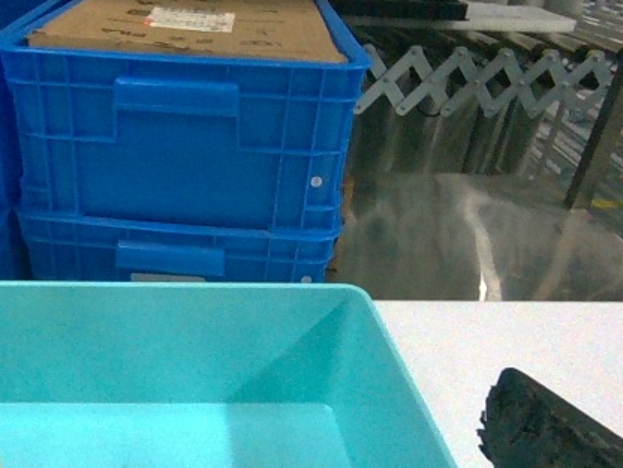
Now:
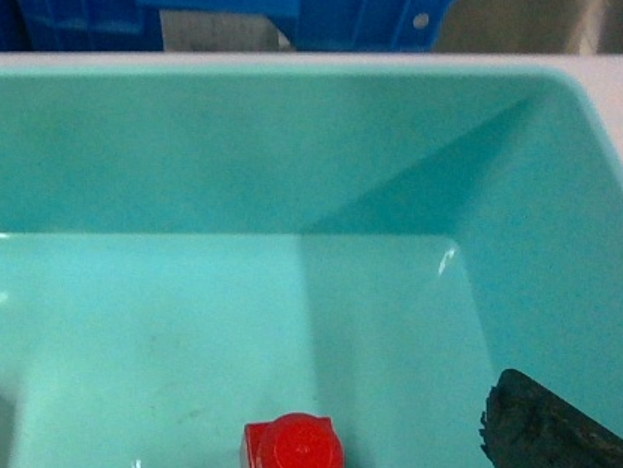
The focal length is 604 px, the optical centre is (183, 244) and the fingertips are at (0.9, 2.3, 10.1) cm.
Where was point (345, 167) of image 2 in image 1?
[248, 350]
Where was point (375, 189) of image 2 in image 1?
[268, 367]
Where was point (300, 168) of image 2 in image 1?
[220, 351]
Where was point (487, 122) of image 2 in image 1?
[323, 319]
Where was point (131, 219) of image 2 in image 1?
[109, 389]
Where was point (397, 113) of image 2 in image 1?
[272, 313]
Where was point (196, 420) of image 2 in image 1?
out of view
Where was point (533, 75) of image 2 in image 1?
[343, 288]
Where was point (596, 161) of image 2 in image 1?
[382, 344]
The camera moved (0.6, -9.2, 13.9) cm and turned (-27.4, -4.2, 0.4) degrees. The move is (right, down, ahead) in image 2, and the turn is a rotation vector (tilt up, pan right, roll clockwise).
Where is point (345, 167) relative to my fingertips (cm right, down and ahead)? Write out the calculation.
Match in image 1: (248, 350)
Lens distortion: small
Without the rotation = (248, 350) rotated by (27.4, 4.2, -0.4) degrees = (297, 53)
Shift in y = 53 - 167 = -114 px
Pixels from centre = 53 - 244 = -191 px
Depth = (focal length · move down - pixels from centre · move ahead) / shift = (604 · (-9.2) - (-191) · 13.9) / (-114) = (-5556.8 - (-2654.9)) / (-114) = -2901.9 / (-114) = 25.5 cm
Right of the camera = (x - centre x) · depth / focal length = (345 - 183) · 25.5 / 604 = 6.8 cm
Down from the camera = (y - centre y) · depth / focal length = (167 - 244) · 25.5 / 604 = -3.3 cm
Offset = (right, down, depth) - fingertips = (6.8, -3.3, 25.5) - (0.9, 2.3, 10.1) = (5.9, -5.6, 15.4) cm
Between the fingers? no
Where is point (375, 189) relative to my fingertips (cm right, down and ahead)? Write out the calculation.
Match in image 1: (268, 367)
Lens distortion: small
Without the rotation = (268, 367) rotated by (27.4, 4.2, -0.4) degrees = (316, 71)
Shift in y = 71 - 189 = -118 px
Pixels from centre = 71 - 244 = -173 px
Depth = (focal length · move down - pixels from centre · move ahead) / shift = (604 · (-9.2) - (-173) · 13.9) / (-118) = (-5556.8 - (-2404.7)) / (-118) = -3152.1 / (-118) = 26.7 cm
Right of the camera = (x - centre x) · depth / focal length = (375 - 183) · 26.7 / 604 = 8.5 cm
Down from the camera = (y - centre y) · depth / focal length = (189 - 244) · 26.7 / 604 = -2.4 cm
Offset = (right, down, depth) - fingertips = (8.5, -2.4, 26.7) - (0.9, 2.3, 10.1) = (7.6, -4.7, 16.6) cm
Between the fingers? no
